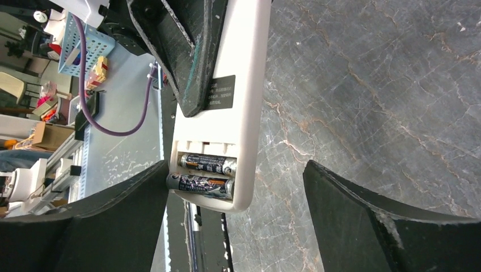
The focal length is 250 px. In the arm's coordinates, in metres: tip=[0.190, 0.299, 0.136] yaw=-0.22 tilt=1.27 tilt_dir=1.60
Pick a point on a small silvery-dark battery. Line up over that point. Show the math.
Small silvery-dark battery: at (216, 187)
Going straight down, the gripper lands at: (236, 164)
Error right in the image ≈ 0.009 m (measured in the arm's xy plane; from this camera angle, the point appears left of the landing spot)
Error up in the image ≈ -0.015 m
Image right, in the arm's axes = (cos(yaw), sin(yaw)) = (cos(-0.22), sin(-0.22)) = (0.976, -0.218)
Image up, in the arm's axes = (-sin(yaw), cos(yaw)) = (0.218, 0.976)
Move = error right × image right + error up × image up = 0.009 × (0.976, -0.218) + (-0.015) × (0.218, 0.976) = (0.006, -0.017) m
Goal = tip + move = (0.190, 0.299) + (0.006, -0.017) = (0.196, 0.282) m
Distance to move = √(0.006² + (-0.017)²) = 0.018 m
Lined up already (within 0.02 m)? 0.018 < 0.02, so yes
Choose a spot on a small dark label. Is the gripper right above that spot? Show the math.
Small dark label: at (221, 92)
Going straight down, the gripper lands at: (236, 164)
Error right in the image ≈ 0.017 m (measured in the arm's xy plane; from this camera angle, the point appears left of the landing spot)
Error up in the image ≈ 0.030 m
Image right, in the arm's axes = (cos(yaw), sin(yaw)) = (cos(-0.22), sin(-0.22)) = (0.976, -0.218)
Image up, in the arm's axes = (-sin(yaw), cos(yaw)) = (0.218, 0.976)
Move = error right × image right + error up × image up = 0.017 × (0.976, -0.218) + 0.030 × (0.218, 0.976) = (0.023, 0.026) m
Goal = tip + move = (0.190, 0.299) + (0.023, 0.026) = (0.213, 0.325) m
Distance to move = √(0.023² + 0.026²) = 0.035 m
Lined up (within 0.02 m)? 0.035 ≥ 0.02, so no
